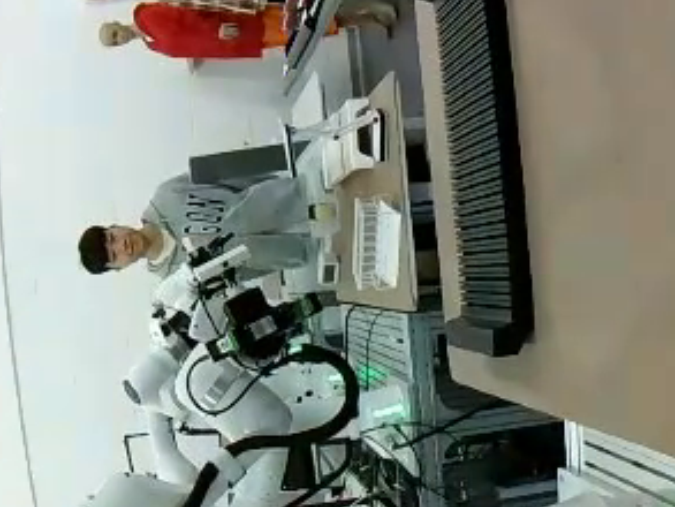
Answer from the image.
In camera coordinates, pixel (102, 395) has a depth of 5.1 m.
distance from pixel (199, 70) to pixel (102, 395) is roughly 2.2 m
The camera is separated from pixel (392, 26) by 4.7 m.
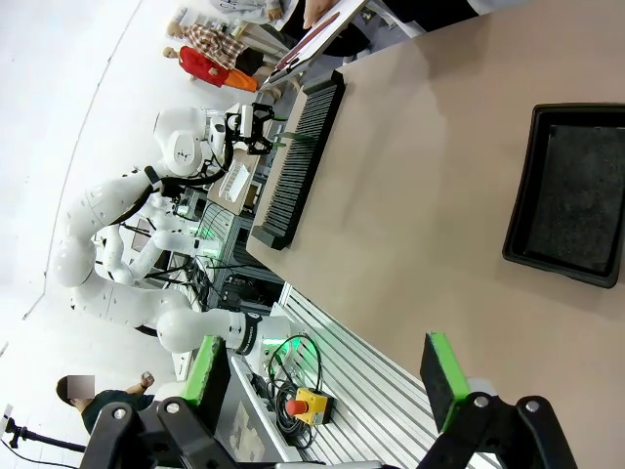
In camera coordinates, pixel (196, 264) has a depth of 2.3 m.
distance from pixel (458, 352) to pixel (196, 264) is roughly 2.2 m
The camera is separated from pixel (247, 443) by 1.0 m.
